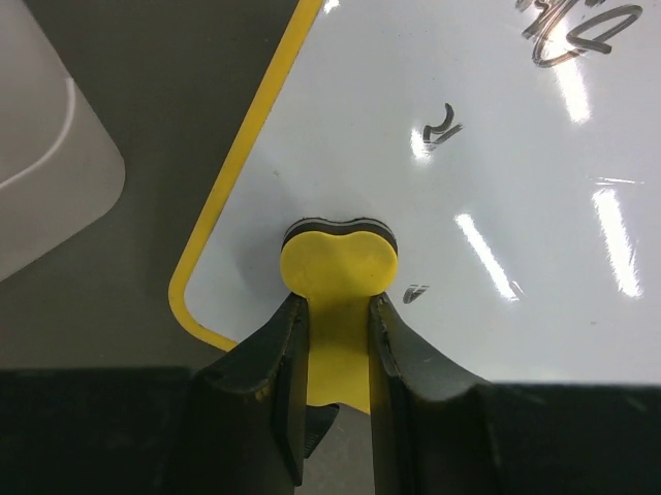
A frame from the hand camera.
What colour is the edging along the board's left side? The edging along the board's left side is yellow.
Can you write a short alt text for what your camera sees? A gripper holds an eraser against a whiteboard that has some dark marker scribbles left on it.
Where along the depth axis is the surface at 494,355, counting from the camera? The surface at 494,355 appears at a camera distance of 16.5 centimetres.
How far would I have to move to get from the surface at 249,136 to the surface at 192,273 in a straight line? As the crow flies, the surface at 249,136 to the surface at 192,273 is 5.5 centimetres.
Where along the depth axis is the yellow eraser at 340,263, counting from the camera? The distance between the lens and the yellow eraser at 340,263 is 13.0 centimetres.
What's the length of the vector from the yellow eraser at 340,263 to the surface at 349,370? The vector from the yellow eraser at 340,263 to the surface at 349,370 has a length of 3.8 centimetres.
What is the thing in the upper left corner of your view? It is part of a pale, smooth object with a rounded corner, possibly a plastic container.
